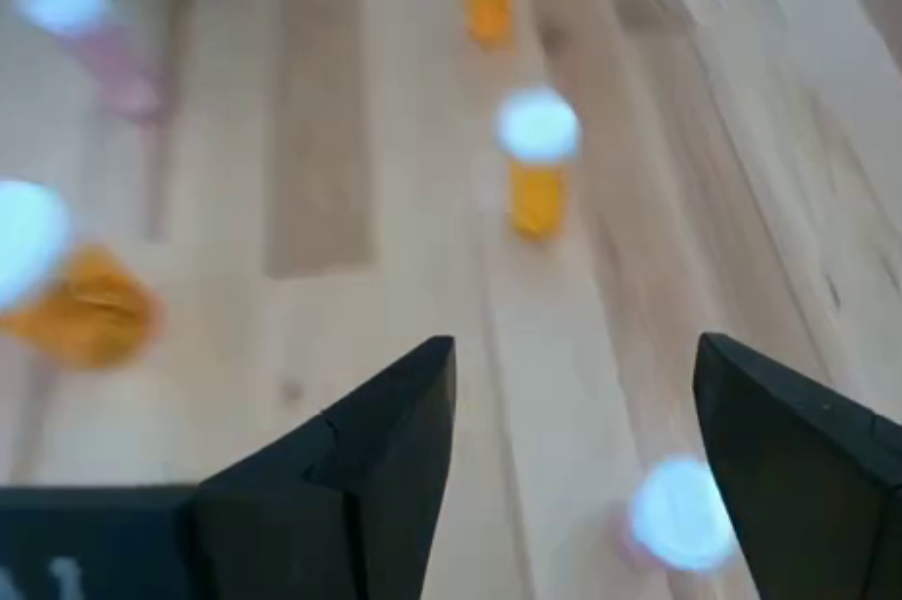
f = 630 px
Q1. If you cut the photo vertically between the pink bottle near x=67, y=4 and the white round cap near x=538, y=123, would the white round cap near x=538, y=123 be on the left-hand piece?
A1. No

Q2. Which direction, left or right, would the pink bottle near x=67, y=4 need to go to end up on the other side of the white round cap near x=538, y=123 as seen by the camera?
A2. Right

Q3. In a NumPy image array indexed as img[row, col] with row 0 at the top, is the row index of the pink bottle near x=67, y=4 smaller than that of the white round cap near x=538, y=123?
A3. Yes

